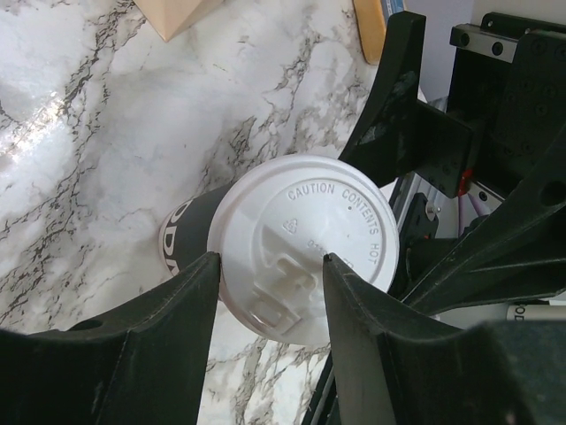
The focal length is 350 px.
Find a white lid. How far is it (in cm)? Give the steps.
Location: (299, 208)
Edges: (229, 308), (372, 183)
Apparent span = sqrt((372 - 229)^2 + (308 - 183)^2) = 190 px
Actual span ≈ 8.4 cm
Distance = focal length * actual span / apparent span = 350 * 8.4 / 190 = 15.5 cm
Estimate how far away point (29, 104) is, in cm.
19.0
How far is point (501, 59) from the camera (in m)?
0.158
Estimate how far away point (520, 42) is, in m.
0.143
